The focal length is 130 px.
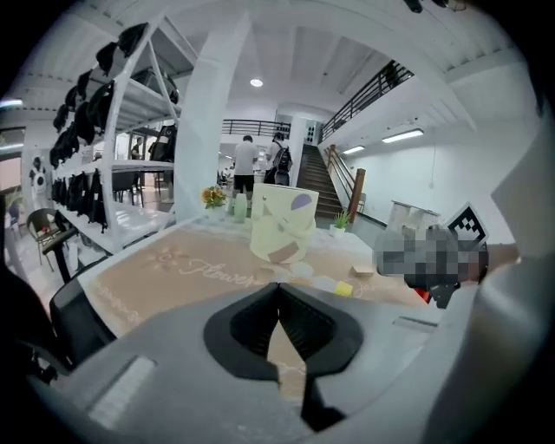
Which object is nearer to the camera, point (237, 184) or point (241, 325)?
point (241, 325)

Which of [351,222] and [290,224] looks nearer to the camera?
[290,224]

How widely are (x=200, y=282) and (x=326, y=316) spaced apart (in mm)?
245

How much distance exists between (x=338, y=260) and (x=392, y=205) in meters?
3.450

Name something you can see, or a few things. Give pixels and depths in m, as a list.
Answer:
- yellow block [342,287]: 0.218 m

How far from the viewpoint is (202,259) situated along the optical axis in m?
0.283

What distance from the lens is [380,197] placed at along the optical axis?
3.132m

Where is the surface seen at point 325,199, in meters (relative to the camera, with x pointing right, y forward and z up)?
(1.358, 3.520, 0.602)

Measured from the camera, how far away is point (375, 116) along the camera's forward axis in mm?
2055

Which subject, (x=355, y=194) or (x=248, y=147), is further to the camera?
(x=355, y=194)

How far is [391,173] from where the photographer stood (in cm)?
272.7

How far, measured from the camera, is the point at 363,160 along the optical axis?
3.813m

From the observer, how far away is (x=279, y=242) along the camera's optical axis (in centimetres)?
30.3

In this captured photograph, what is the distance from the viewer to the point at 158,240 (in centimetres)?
30.8

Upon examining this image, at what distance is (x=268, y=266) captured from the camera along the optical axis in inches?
11.91

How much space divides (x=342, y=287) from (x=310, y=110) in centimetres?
663.2

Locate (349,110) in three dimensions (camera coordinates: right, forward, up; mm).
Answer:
(2298, 3094, 3481)

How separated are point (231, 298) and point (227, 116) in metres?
7.146
